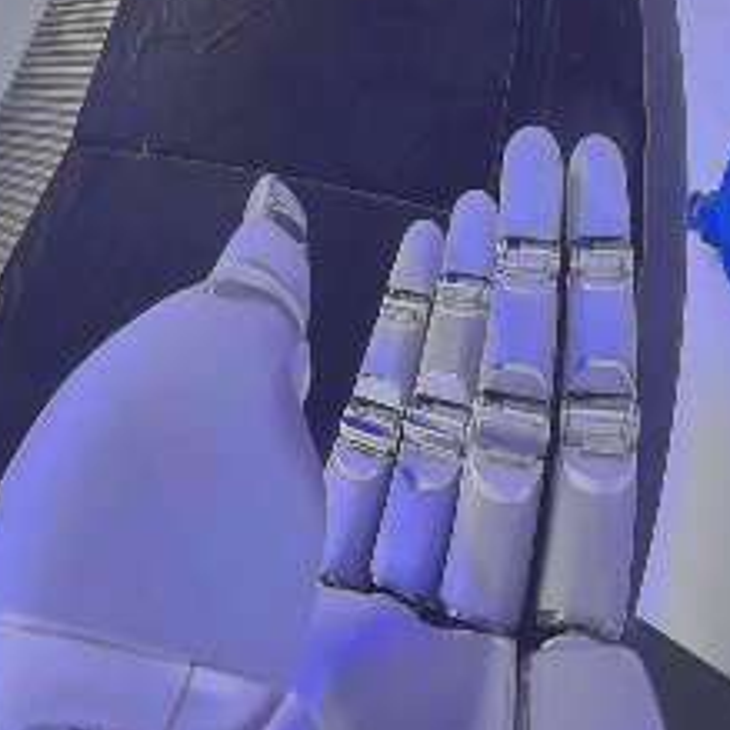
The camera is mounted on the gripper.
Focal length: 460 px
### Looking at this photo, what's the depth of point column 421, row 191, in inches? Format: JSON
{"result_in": 29.7}

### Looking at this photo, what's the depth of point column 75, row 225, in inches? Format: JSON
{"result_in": 34.8}

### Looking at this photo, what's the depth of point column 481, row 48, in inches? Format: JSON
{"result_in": 30.2}

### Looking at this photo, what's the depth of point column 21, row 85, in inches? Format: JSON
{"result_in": 42.4}

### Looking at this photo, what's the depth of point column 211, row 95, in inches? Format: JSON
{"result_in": 34.0}

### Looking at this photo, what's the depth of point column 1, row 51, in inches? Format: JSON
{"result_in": 43.1}

